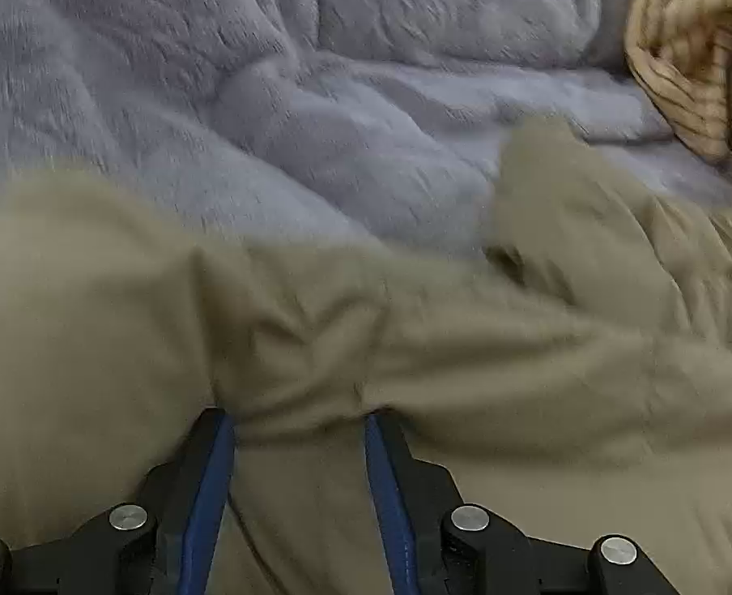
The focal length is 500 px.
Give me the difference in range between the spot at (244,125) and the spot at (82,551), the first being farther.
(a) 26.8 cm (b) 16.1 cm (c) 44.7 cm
b
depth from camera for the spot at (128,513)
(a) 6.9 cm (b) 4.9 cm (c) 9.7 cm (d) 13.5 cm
a
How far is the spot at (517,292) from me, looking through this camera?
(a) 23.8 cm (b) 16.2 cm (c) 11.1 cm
b
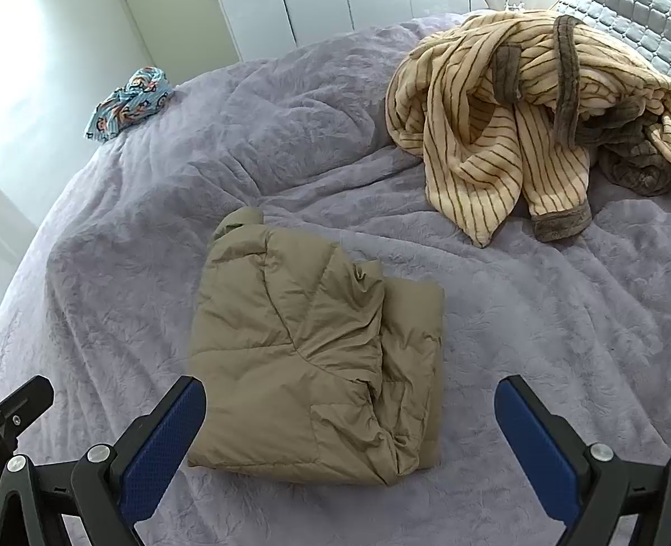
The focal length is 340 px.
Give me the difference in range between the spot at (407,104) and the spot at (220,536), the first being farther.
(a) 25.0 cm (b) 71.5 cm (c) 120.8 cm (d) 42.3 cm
a
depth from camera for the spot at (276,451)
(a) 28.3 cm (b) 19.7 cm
a
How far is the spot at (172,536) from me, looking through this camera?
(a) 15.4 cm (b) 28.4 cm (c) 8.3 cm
b
